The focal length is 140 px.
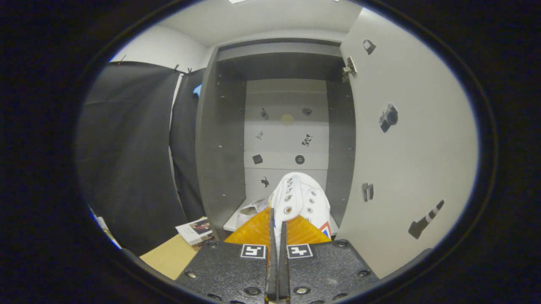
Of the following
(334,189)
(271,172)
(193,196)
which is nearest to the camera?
(334,189)

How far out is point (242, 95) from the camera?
1.727 feet

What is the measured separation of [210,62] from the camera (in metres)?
0.257

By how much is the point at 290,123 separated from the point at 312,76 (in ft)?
0.856

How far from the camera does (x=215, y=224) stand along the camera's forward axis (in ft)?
1.024

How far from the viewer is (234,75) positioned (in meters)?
0.411

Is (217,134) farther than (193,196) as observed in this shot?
No

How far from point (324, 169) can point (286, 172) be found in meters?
0.166

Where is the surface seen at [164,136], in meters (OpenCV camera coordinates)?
(-0.760, -0.140, 0.702)

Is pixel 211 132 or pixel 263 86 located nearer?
pixel 211 132

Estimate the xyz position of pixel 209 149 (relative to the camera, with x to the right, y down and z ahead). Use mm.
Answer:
(-167, -13, 325)

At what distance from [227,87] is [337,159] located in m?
0.461

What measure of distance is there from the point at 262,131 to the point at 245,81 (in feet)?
0.927

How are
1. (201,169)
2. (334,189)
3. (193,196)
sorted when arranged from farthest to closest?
(193,196), (334,189), (201,169)

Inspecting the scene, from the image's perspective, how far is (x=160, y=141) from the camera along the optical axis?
674 millimetres

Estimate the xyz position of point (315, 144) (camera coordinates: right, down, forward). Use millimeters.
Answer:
(174, -46, 553)

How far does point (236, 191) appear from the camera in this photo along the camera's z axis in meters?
0.502

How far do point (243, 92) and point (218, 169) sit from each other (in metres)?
0.391

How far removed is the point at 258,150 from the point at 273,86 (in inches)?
13.29

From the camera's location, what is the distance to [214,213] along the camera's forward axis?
319 millimetres

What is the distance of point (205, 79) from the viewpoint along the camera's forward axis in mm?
262

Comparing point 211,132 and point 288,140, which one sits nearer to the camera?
point 211,132

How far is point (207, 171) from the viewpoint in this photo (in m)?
0.313
